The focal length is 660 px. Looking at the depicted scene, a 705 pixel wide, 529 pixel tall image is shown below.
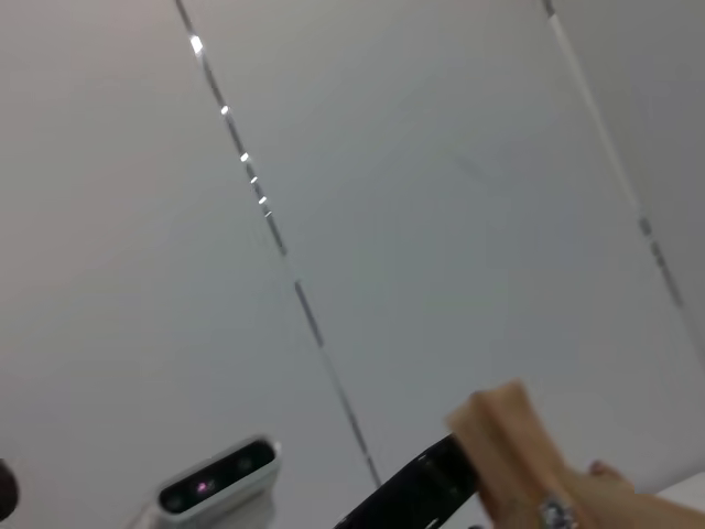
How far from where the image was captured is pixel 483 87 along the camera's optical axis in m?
0.79

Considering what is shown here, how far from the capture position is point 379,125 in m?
0.77

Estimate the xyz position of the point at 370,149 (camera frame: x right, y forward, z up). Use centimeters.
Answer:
(1.2, 77.0, 13.5)

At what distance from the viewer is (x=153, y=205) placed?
28.99 inches

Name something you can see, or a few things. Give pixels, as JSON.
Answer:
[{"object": "slider", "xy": [552, 513]}]

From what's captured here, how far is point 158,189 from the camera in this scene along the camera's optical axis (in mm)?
738

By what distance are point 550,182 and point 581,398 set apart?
256 millimetres

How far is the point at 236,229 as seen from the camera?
2.448 ft

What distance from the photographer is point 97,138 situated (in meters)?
0.73

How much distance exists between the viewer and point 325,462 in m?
0.74

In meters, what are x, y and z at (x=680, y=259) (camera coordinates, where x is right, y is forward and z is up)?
(0.368, 0.774, 0.008)

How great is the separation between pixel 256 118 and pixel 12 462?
450mm

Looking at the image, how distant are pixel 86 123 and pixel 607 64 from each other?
0.58 m

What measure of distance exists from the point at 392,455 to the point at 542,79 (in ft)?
1.55

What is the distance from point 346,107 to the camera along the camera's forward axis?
0.77 metres
